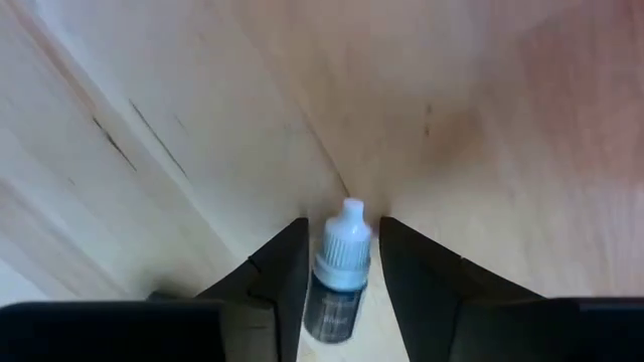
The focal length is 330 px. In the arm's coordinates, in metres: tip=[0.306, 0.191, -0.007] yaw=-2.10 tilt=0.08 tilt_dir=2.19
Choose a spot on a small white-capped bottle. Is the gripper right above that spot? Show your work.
Small white-capped bottle: pixel (337, 272)
Where the gripper would land: (352, 234)
Offset right in the picture ≈ -0.005 m
Offset up in the picture ≈ -0.007 m
Picture right, in the arm's axes = (cos(yaw), sin(yaw)) = (cos(-2.10), sin(-2.10)) = (-0.505, -0.863)
Picture up, in the arm's axes = (-sin(yaw), cos(yaw)) = (0.863, -0.505)
Move = offset right × picture right + offset up × picture up = -0.005 × (-0.505, -0.863) + (-0.007) × (0.863, -0.505) = (-0.004, 0.008) m
New position = tip + move = (0.306, 0.191) + (-0.004, 0.008) = (0.302, 0.199) m
Length of the move = √((-0.004)² + 0.008²) = 0.009 m
Lined up (within 0.02 m)? 0.009 < 0.02, so yes
